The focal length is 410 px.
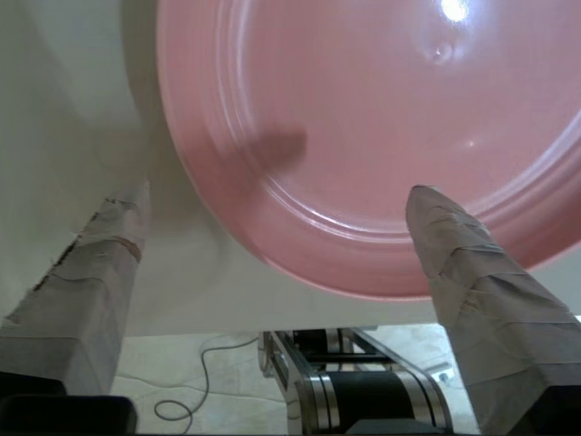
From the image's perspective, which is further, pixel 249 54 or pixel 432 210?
pixel 249 54

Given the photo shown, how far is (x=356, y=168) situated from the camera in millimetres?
183

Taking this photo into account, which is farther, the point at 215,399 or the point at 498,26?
the point at 215,399

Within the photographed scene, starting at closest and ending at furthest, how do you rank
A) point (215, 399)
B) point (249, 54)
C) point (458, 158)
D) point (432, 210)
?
point (432, 210), point (249, 54), point (458, 158), point (215, 399)

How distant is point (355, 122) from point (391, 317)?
113mm

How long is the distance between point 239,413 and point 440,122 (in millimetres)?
1684

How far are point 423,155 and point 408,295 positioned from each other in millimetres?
63

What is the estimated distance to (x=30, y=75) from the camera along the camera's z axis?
14.0cm

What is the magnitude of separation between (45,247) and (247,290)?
97mm

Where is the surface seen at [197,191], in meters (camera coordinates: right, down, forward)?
(-0.036, -0.010, 0.155)

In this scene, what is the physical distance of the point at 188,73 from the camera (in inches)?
5.88

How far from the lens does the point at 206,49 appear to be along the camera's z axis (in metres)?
0.15

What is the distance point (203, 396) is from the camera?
1.55 metres

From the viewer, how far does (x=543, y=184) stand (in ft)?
0.66

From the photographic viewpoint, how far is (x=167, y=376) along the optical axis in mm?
1477

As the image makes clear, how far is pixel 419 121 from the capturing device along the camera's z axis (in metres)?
0.18

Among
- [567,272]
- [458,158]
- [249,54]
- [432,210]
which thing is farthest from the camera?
[567,272]

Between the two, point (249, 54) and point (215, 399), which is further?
point (215, 399)

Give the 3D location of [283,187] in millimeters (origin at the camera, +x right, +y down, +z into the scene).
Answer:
(-3, -13, 180)

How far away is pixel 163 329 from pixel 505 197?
0.18 meters

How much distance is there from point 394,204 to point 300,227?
46 millimetres

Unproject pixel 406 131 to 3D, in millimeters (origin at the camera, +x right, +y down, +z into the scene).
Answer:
(48, -37, 178)

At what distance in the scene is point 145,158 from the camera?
0.16 meters
